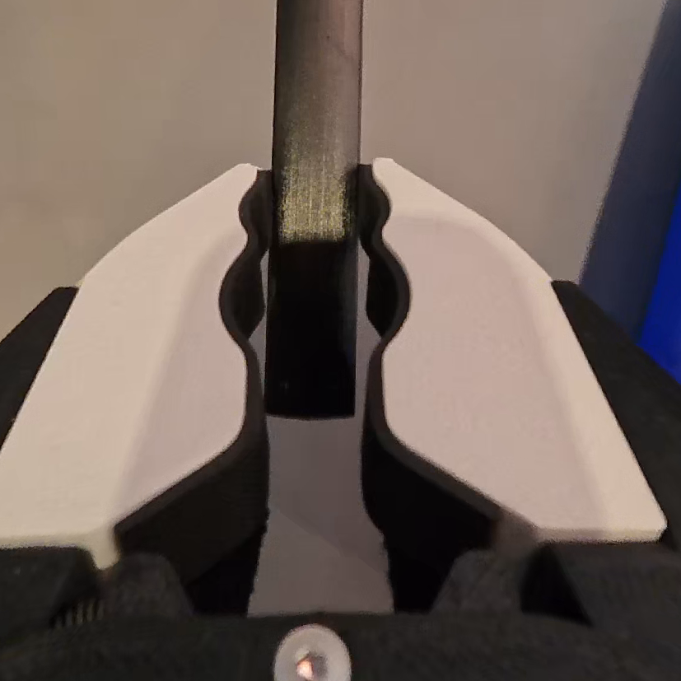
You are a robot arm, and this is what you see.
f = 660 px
> Would you say the surface at (417, 440) lies more than 0.18 m from where the camera is?
a: No b: Yes
a
> How far does the surface at (608, 443) lie from the point of view of this shot?
a: 0.08 m b: 0.15 m c: 0.22 m d: 0.11 m
a
> What distance separates the surface at (95, 173) from the camera?
a: 0.16 m b: 0.24 m
b
> What's the additional depth of the surface at (673, 197) compared with the surface at (350, 329)?
a: 0.03 m b: 0.05 m c: 0.09 m d: 0.17 m
c
> depth of the surface at (332, 97)
a: 0.25 m b: 0.07 m c: 0.14 m
c
